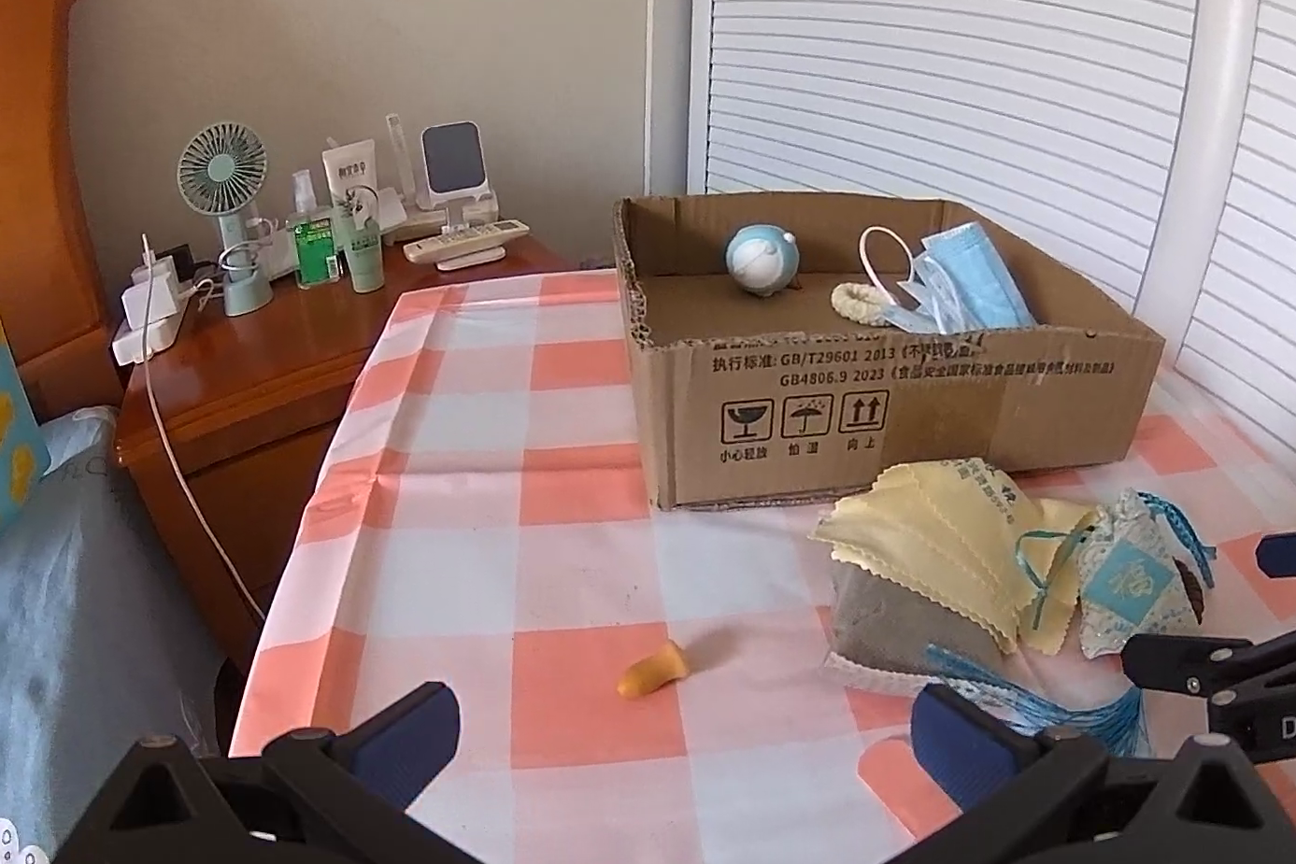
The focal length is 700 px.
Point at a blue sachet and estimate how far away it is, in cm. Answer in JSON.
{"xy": [1131, 589], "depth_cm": 21.9}
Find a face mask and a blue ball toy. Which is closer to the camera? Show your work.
Face mask: pixel (970, 290), depth ≈ 33.1 cm
Blue ball toy: pixel (761, 260), depth ≈ 40.4 cm
Comparison: 33.1 < 40.4
Answer: face mask
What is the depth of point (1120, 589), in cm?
22.2
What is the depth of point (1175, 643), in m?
0.170
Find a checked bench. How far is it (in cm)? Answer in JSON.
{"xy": [470, 496], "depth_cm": 29.0}
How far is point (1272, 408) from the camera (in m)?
0.385
